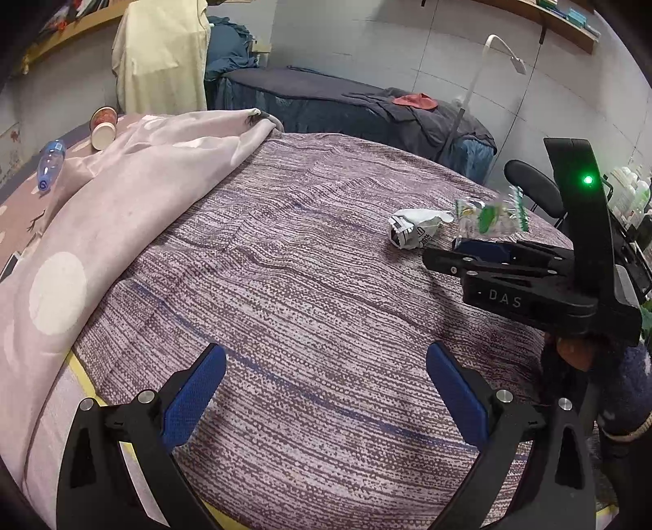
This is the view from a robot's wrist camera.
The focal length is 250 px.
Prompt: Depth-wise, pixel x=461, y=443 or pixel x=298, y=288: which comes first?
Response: Pixel x=461, y=443.

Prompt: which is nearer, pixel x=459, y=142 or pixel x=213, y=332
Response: Pixel x=213, y=332.

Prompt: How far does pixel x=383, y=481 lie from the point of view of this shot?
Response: About 9.7 cm.

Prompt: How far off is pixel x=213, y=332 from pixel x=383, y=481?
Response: About 13.9 cm.

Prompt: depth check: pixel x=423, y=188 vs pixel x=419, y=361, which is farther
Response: Pixel x=423, y=188.

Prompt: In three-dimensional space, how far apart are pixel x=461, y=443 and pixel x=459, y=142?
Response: About 74.6 cm.

